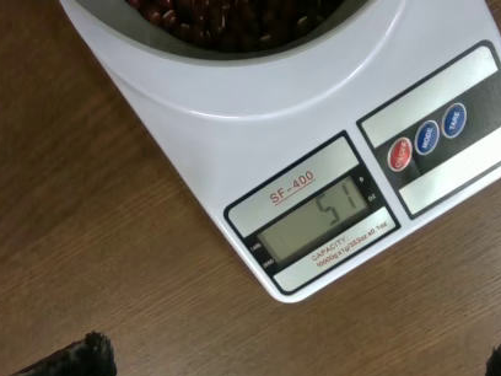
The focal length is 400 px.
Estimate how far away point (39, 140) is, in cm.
19.9
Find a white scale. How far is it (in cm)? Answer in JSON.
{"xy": [333, 137], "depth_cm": 18.1}
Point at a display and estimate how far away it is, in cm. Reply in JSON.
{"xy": [316, 220], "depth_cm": 19.2}
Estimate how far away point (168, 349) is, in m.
0.22
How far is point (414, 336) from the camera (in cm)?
22.7
